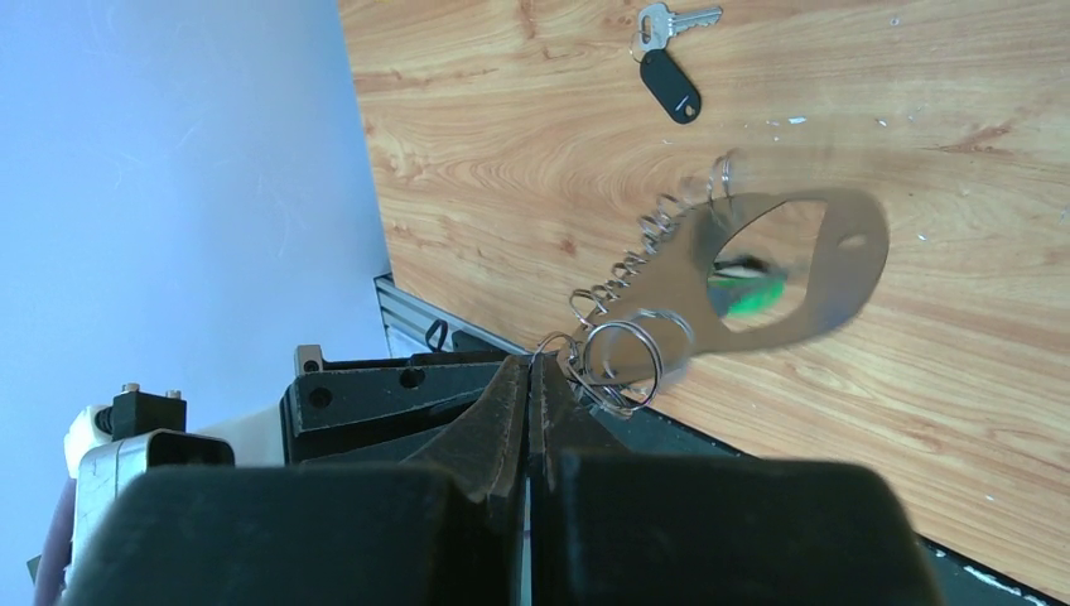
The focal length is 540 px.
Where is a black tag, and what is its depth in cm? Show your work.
Location: (663, 76)
Endpoints: (645, 54), (695, 118)
Size in pixels = sqrt((695 - 645)**2 + (118 - 54)**2) = 81 px
Real size ~ 4.8 cm
Depth = focal length * real size / size in pixels = 540 * 4.8 / 81 = 32.0 cm
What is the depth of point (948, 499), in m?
0.268
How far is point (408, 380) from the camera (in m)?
0.199
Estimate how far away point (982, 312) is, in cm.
23.2
